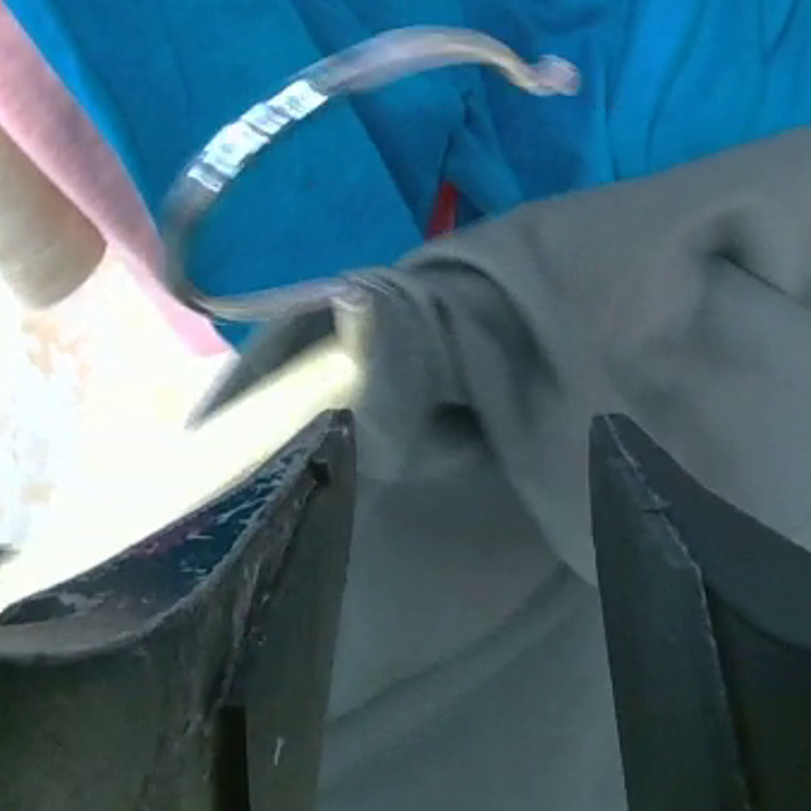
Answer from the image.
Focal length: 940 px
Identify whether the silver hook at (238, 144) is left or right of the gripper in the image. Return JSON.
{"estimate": "left"}

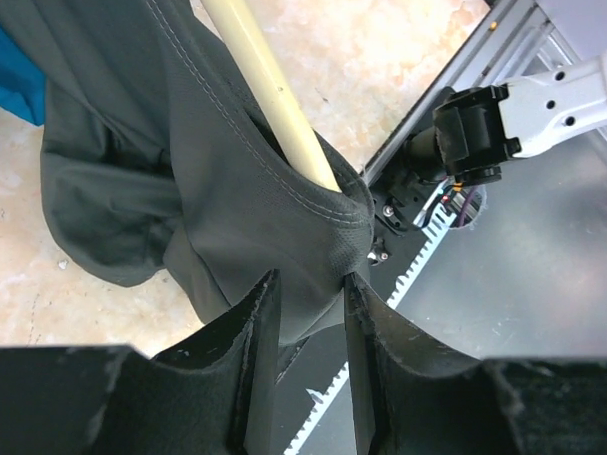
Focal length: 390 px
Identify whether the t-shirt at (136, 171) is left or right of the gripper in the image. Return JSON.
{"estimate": "left"}

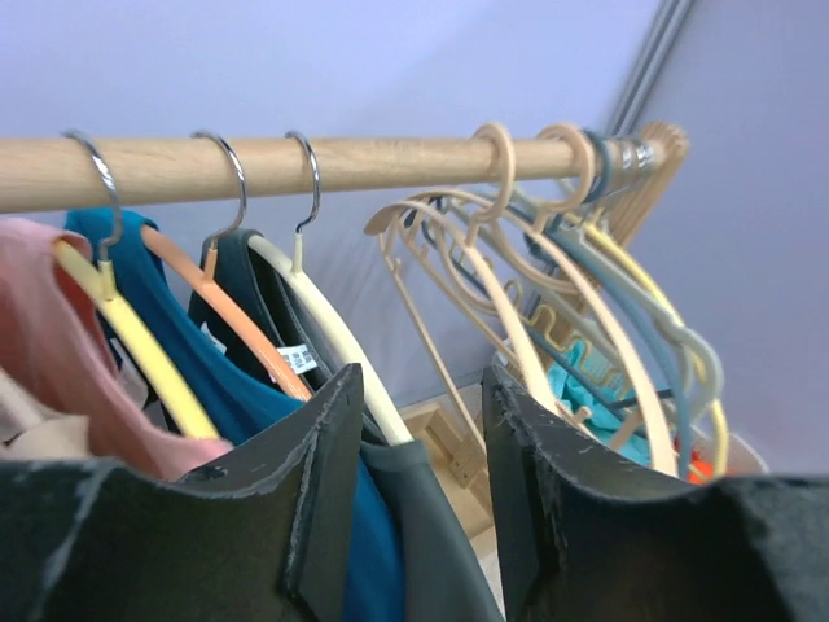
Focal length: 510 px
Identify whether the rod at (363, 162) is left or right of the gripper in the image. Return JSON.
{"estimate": "left"}

